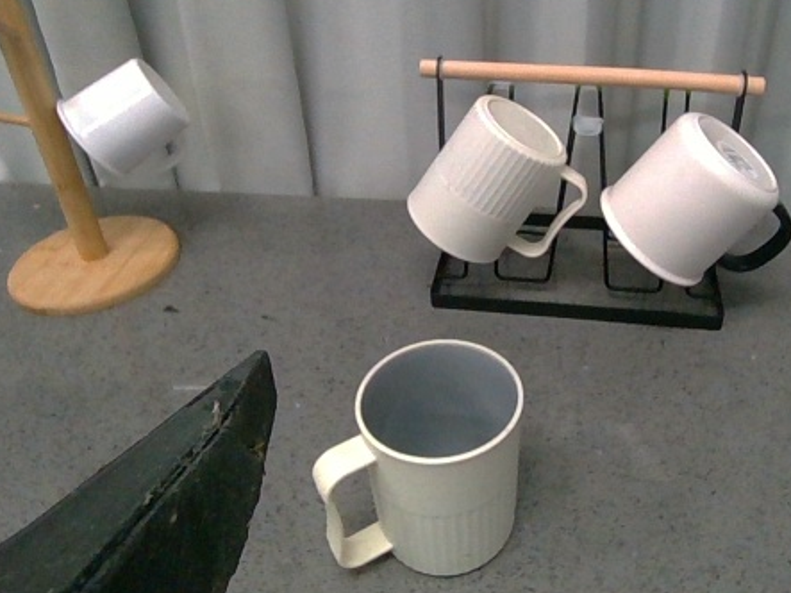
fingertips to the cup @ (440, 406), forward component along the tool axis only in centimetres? 22.2 centimeters
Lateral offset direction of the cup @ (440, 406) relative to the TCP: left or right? Left
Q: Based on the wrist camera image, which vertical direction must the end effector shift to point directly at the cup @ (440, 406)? Down
